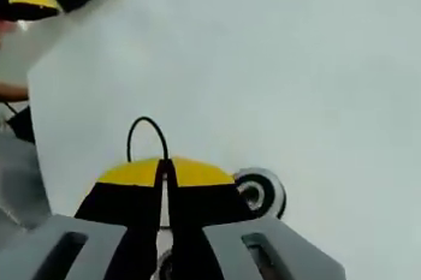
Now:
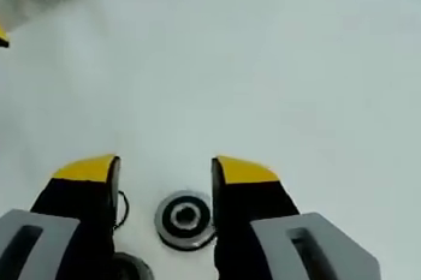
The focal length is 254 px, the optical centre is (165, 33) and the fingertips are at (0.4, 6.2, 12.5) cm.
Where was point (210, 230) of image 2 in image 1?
[275, 209]
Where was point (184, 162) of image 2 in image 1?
[242, 140]
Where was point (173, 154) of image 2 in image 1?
[230, 134]
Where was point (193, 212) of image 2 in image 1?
[256, 191]
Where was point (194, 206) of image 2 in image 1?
[257, 184]
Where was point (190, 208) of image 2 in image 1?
[253, 187]
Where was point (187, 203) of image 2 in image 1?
[249, 182]
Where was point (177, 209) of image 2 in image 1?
[240, 191]
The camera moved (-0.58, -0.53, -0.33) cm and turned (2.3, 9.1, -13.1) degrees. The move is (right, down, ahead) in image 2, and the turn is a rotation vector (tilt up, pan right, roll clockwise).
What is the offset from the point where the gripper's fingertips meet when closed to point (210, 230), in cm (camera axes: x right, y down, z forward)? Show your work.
Match in image 1: (275, 209)
Lens distortion: too large to triangulate
Depth by eye ~ 12.0 cm
Right of the camera ~ 2.8 cm
Down from the camera ~ 12.2 cm
From the fingertips = (right, down, depth) - fingertips = (2.8, 12.2, 12.0) - (0.4, 6.2, 12.5) = (2.4, 6.0, -0.5) cm
Between the fingers? no
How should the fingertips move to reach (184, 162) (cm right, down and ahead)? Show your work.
Match in image 1: (242, 140)
Lens distortion: too large to triangulate
Depth by eye ~ 18.7 cm
Right of the camera ~ 1.6 cm
Down from the camera ~ 10.5 cm
From the fingertips = (right, down, depth) - fingertips = (1.6, 10.5, 18.7) - (0.4, 6.2, 12.5) = (1.2, 4.3, 6.2) cm
Between the fingers? no
